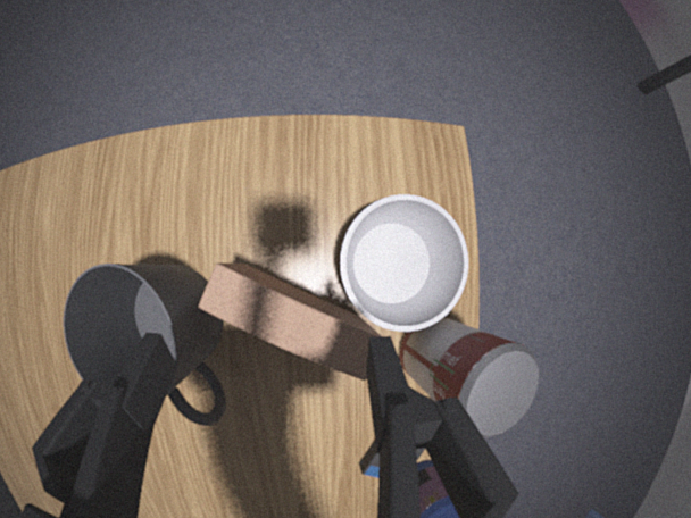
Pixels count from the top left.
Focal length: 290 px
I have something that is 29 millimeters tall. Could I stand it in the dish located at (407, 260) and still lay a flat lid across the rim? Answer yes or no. yes
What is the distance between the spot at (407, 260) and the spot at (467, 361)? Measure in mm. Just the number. 124
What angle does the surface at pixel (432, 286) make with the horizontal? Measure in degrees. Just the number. 66
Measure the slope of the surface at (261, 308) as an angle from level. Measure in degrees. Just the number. 0
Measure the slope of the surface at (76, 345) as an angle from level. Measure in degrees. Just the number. 90
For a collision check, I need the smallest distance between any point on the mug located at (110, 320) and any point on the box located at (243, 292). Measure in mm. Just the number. 13
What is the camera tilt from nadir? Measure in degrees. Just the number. 8
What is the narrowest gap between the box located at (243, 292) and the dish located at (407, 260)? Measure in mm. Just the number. 3
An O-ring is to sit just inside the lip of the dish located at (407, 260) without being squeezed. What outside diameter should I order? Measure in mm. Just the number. 99
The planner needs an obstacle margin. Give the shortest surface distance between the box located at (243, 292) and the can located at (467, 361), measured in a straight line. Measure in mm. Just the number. 46
